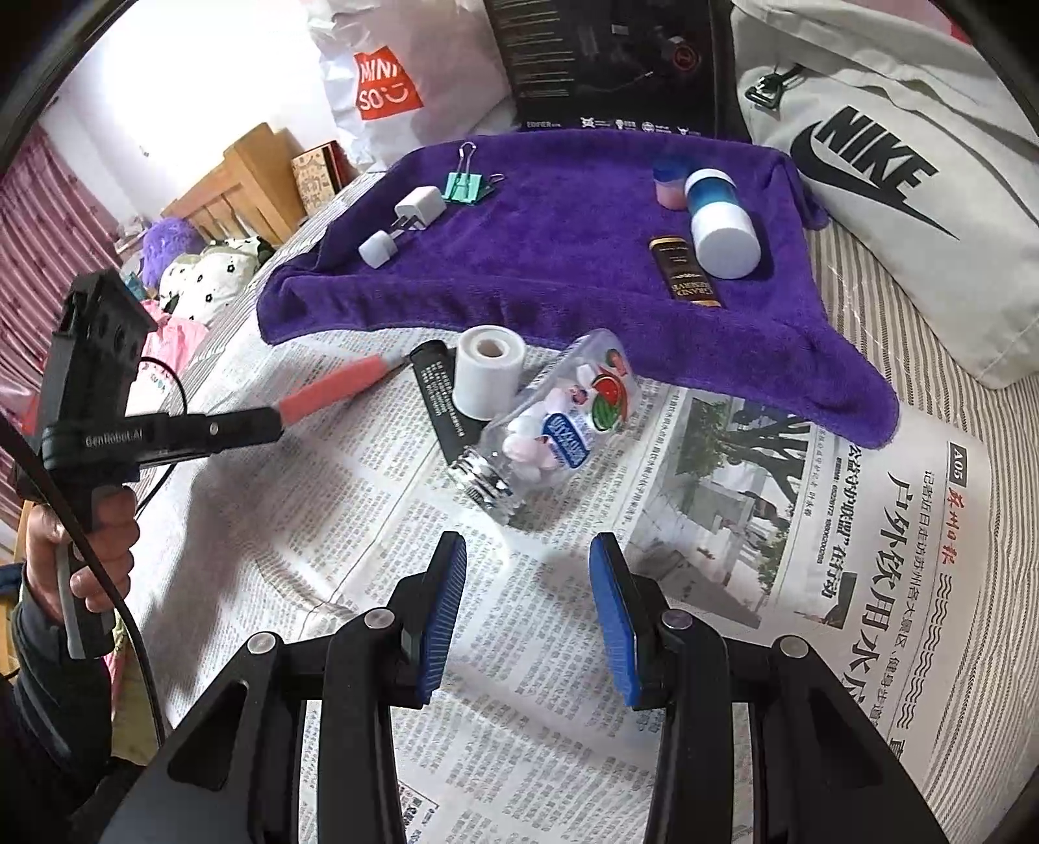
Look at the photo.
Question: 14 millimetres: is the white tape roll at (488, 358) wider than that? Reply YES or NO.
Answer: YES

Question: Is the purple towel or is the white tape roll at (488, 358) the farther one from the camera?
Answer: the purple towel

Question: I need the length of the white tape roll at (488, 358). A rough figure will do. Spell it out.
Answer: forty-one millimetres

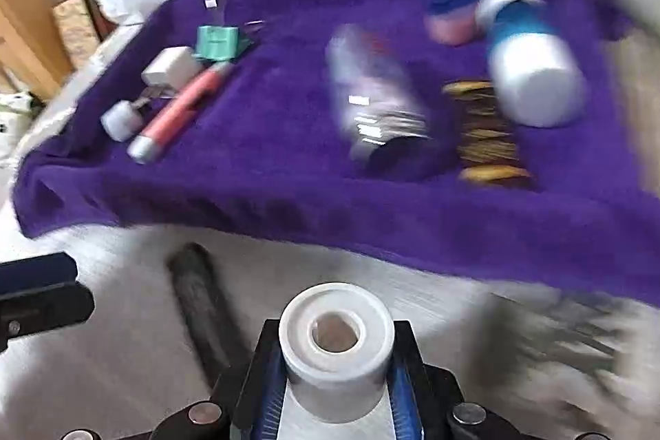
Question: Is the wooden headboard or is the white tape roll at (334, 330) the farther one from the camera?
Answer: the wooden headboard

